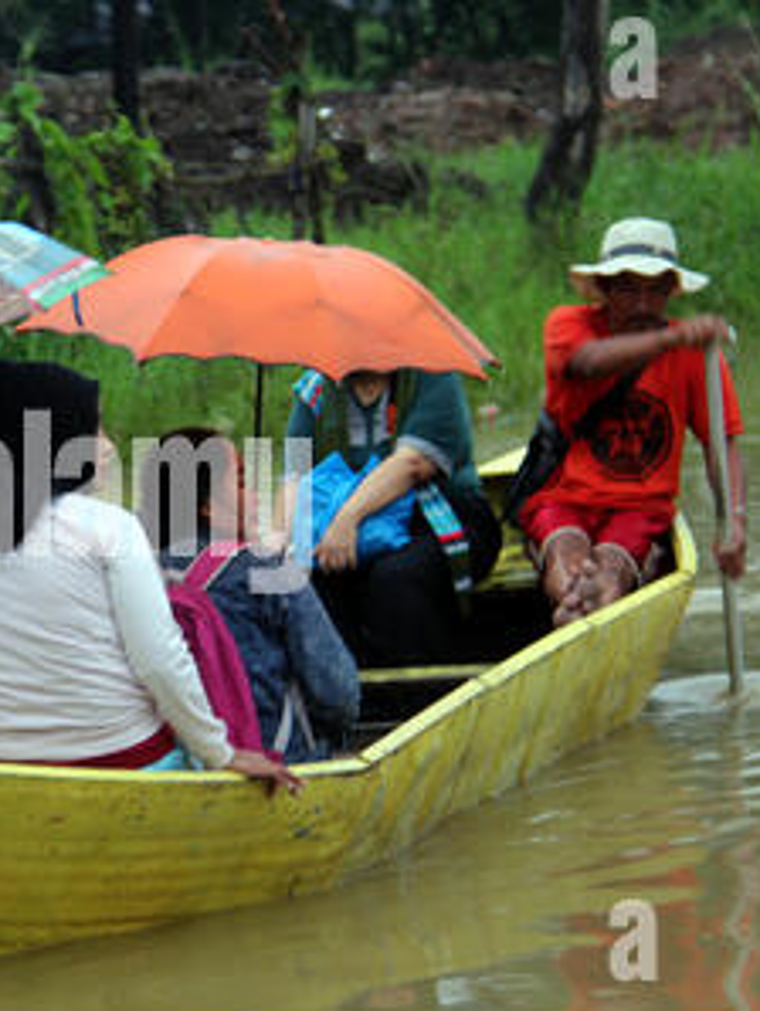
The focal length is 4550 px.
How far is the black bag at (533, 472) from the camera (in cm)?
1406.2
